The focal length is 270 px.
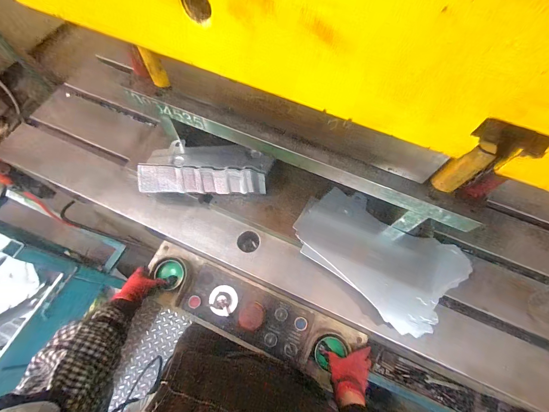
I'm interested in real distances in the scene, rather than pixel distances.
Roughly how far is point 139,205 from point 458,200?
0.690 m

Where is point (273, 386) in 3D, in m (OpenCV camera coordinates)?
(-0.003, 0.337, 0.502)

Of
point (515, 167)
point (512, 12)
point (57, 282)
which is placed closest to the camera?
point (512, 12)

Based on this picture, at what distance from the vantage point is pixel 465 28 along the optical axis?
0.404 ft

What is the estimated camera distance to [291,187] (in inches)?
26.27

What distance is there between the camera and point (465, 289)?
622mm

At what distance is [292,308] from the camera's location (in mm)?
637

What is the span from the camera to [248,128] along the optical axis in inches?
21.11

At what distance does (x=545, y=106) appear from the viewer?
0.136 m

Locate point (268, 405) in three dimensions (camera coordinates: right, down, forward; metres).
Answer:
(-0.011, 0.359, 0.483)

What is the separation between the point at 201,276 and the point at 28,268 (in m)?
0.753

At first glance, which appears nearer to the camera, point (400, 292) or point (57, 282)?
point (400, 292)

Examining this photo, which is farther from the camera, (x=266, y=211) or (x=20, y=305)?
(x=20, y=305)

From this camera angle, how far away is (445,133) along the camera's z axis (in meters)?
0.174

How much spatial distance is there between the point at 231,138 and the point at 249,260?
0.931 ft

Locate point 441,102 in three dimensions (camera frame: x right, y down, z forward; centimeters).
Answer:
(9.7, -6.0, 15.7)

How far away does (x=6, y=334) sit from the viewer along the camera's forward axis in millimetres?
857

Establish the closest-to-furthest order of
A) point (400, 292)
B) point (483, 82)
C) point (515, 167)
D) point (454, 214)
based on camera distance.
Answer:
point (483, 82) → point (515, 167) → point (454, 214) → point (400, 292)

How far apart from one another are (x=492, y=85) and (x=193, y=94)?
51.2 centimetres

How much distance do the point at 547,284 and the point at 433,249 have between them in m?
0.287

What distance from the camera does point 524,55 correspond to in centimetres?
12.2

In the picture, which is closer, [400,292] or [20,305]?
[400,292]

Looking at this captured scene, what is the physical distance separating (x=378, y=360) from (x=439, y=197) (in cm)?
56.4
